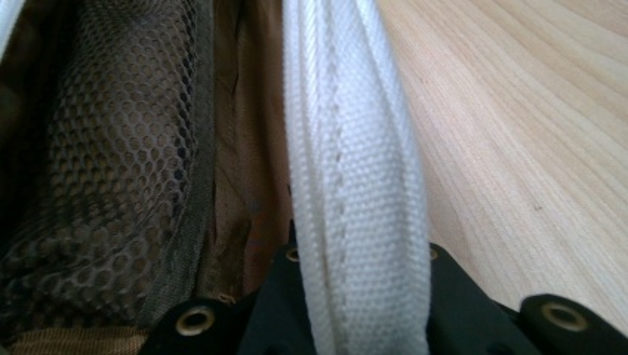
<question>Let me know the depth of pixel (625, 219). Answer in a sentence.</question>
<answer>The range from the camera to pixel (625, 219) is 5.2 inches.</answer>
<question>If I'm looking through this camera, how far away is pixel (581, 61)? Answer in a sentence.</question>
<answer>Measured from the camera, pixel (581, 61) is 6.4 inches away.</answer>
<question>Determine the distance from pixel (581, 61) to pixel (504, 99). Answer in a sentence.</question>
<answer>The segment joining pixel (581, 61) and pixel (504, 99) has a length of 1.8 inches.</answer>
